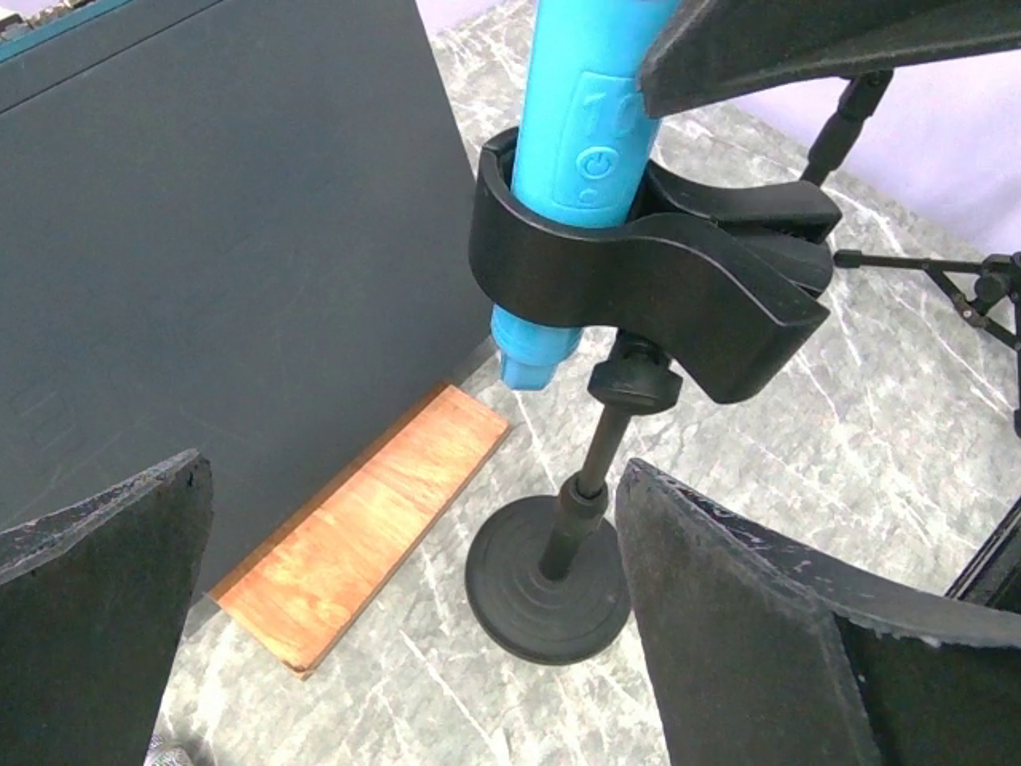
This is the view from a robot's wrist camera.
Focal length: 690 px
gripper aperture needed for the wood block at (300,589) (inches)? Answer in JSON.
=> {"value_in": 2.9}
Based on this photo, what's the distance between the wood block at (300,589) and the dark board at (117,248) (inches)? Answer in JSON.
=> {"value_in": 9.2}
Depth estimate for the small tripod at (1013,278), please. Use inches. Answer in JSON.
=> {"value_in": 20.4}
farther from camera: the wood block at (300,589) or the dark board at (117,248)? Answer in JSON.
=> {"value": "wood block"}
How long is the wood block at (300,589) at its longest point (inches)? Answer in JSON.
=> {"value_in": 8.5}
